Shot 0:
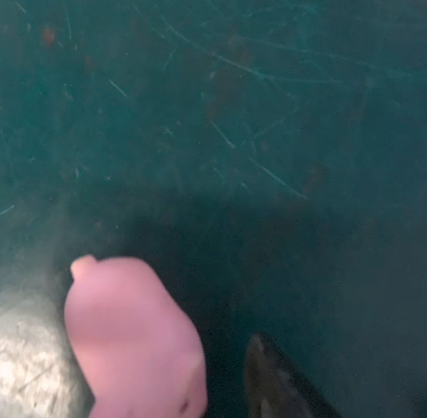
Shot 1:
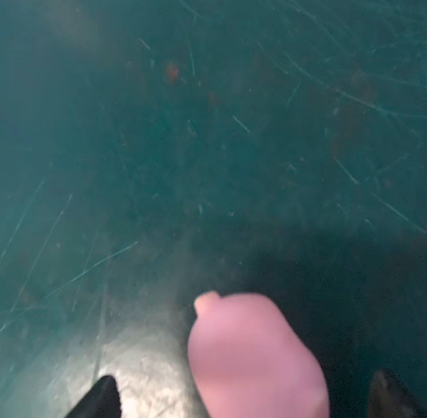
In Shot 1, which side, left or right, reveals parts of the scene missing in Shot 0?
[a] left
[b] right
a
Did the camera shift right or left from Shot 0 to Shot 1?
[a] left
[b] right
a
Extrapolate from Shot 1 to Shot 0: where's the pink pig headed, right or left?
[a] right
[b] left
b
